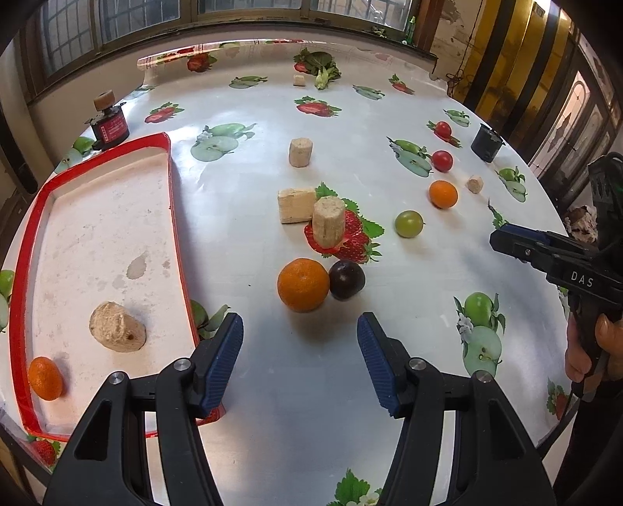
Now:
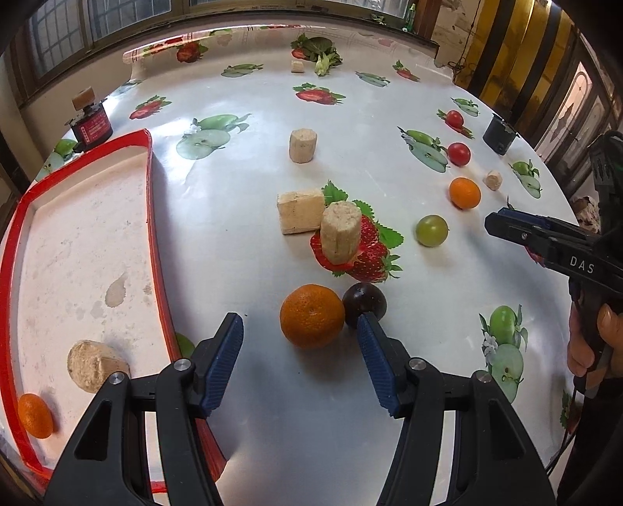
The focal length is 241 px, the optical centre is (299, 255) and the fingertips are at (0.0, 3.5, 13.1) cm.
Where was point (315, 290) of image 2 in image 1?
[306, 261]
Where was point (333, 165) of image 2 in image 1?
[326, 169]
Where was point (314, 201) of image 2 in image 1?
[307, 196]
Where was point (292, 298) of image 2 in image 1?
[287, 267]
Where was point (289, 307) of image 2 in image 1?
[284, 273]
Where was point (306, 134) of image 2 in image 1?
[303, 142]
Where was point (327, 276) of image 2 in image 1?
[317, 256]
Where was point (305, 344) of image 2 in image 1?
[296, 303]
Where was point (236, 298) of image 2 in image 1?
[242, 272]
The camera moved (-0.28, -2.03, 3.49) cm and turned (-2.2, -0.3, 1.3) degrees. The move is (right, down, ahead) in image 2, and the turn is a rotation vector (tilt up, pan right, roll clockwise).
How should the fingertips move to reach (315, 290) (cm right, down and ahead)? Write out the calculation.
In image 1: (306, 261)
Lens distortion: small
With the camera's turn undone = (306, 261) rotated by (2.2, 0.3, -1.3) degrees = (307, 252)
Shift in y = 252 - 290 = -38 px
Pixels from centre = 252 - 255 = -3 px
Depth = (focal length · move down - pixels from centre · move ahead) / shift = (241 · (-2.03) - (-3) · 3.49) / (-38) = (-489.23 - (-10.47)) / (-38) = -478.76 / (-38) = 12.6 cm
Right of the camera = (x - centre x) · depth / focal length = (315 - 299) · 12.6 / 241 = 0.8 cm
Down from the camera = (y - centre y) · depth / focal length = (290 - 255) · 12.6 / 241 = 1.8 cm
Offset = (right, down, depth) - fingertips = (0.8, 1.8, 12.6) - (0.0, 3.5, 13.1) = (0.8, -1.7, -0.5) cm
Between the fingers? maybe
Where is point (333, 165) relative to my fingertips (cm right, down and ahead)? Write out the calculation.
In image 1: (326, 169)
Lens distortion: small
With the camera's turn undone = (326, 169) rotated by (2.2, 0.3, -1.3) degrees = (326, 158)
Shift in x = 326 - 333 = -7 px, too small to triangulate
Depth ≈ 21.6 cm
Right of the camera ≈ 3.2 cm
Down from the camera ≈ -8.6 cm
Offset = (right, down, depth) - fingertips = (3.2, -8.6, 21.6) - (0.0, 3.5, 13.1) = (3.2, -12.1, 8.5) cm
Between the fingers? no
